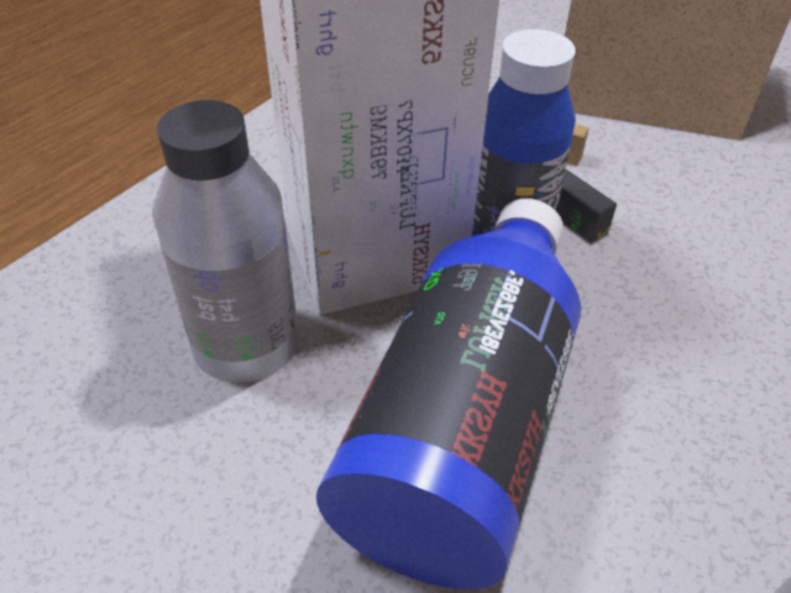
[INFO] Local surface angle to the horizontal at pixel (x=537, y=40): 0 degrees
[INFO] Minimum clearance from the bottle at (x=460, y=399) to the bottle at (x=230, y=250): 4.9 cm
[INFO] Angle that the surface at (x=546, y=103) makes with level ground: 68 degrees
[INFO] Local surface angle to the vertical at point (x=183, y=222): 26 degrees
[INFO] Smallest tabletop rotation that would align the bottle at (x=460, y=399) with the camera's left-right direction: 69 degrees
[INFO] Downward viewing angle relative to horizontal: 47 degrees
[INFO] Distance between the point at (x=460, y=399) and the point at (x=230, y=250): 10.0 cm
